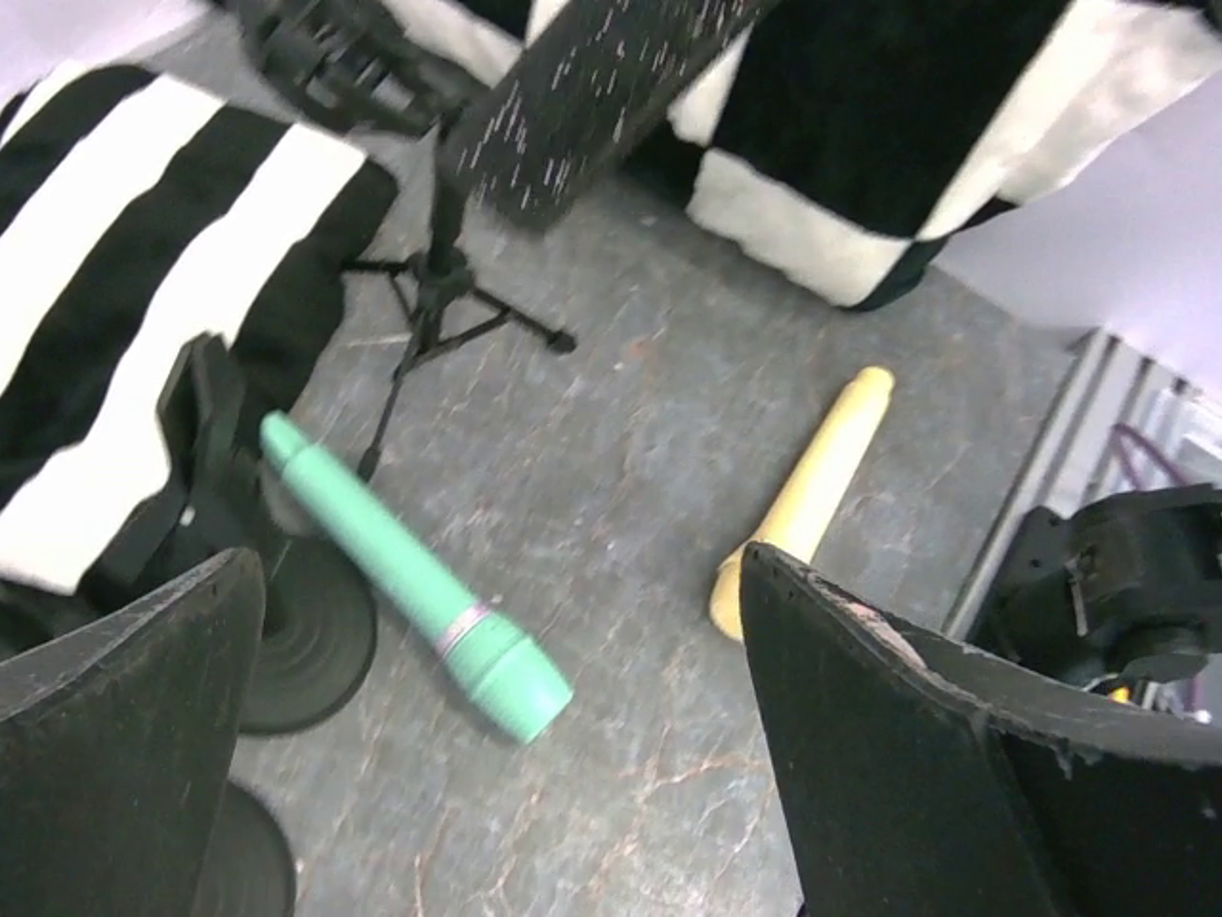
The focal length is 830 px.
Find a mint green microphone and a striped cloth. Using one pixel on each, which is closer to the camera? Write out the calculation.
Mint green microphone: at (510, 679), depth ≈ 41.2 cm
Striped cloth: at (161, 218), depth ≈ 51.8 cm
Compare the depths: 41.2 < 51.8
Closer to the camera: mint green microphone
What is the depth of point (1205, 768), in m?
0.05
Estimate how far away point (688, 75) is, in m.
0.21
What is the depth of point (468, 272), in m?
0.47
